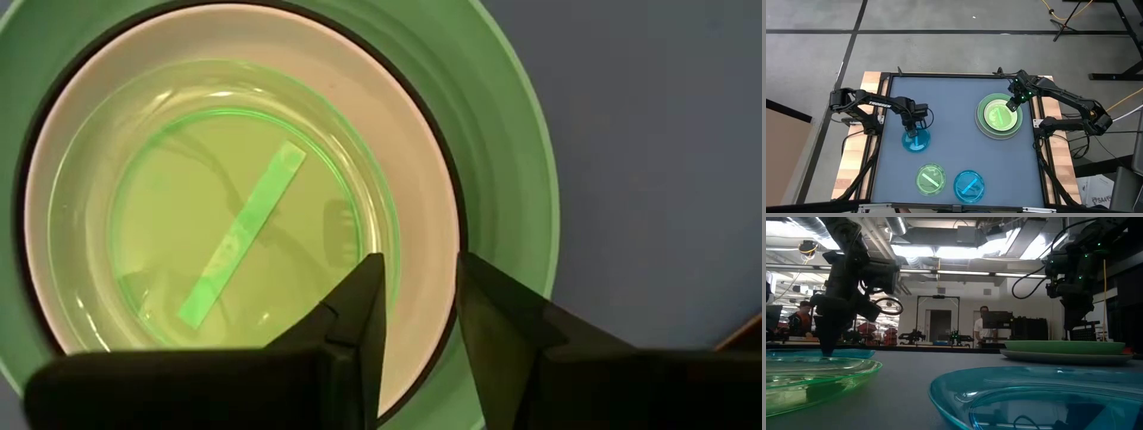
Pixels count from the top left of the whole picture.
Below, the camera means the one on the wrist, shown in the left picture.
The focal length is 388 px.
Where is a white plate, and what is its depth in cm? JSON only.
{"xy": [424, 179], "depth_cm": 14.8}
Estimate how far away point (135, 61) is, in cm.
15.4
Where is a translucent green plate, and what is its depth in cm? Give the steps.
Position in the image: (238, 227)
Edges: (49, 208), (390, 200)
Size in the image = √((390 − 49)² + (208 − 200)²) = 341 px
Physical size ≈ 14.7 cm
Distance from the camera = focal length × physical size / size in the image = 388 × 14.7 / 341 = 16.7 cm
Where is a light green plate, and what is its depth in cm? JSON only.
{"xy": [506, 120], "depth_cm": 14.1}
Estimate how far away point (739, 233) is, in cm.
16.7
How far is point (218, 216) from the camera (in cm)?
16.9
